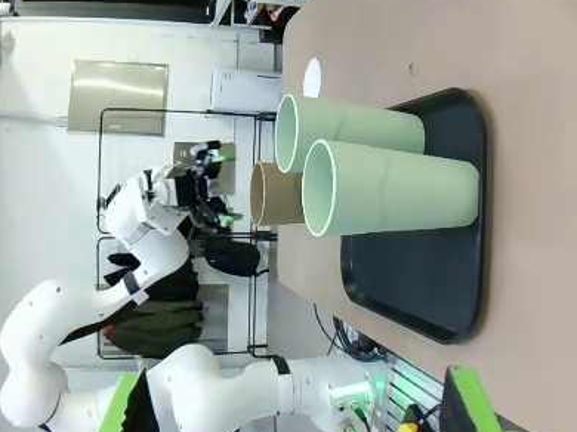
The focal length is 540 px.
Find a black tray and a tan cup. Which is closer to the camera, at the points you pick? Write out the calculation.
Black tray: pixel (420, 278), depth ≈ 60.5 cm
Tan cup: pixel (275, 190), depth ≈ 66.8 cm
Comparison: 60.5 < 66.8
Closer to the camera: black tray
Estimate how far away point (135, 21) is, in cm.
411.7
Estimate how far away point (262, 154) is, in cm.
444.7
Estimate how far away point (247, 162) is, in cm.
442.8
